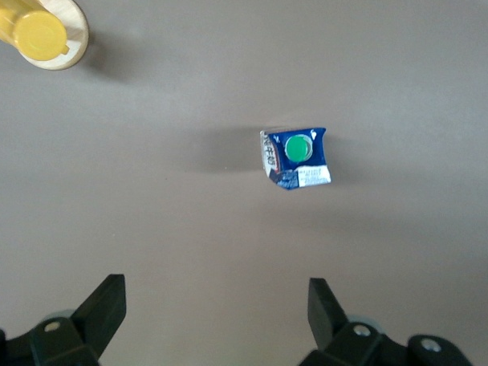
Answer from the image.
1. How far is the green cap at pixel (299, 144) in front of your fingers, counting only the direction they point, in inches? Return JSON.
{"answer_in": 8.7}
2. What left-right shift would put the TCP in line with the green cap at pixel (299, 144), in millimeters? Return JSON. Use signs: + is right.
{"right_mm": 86}
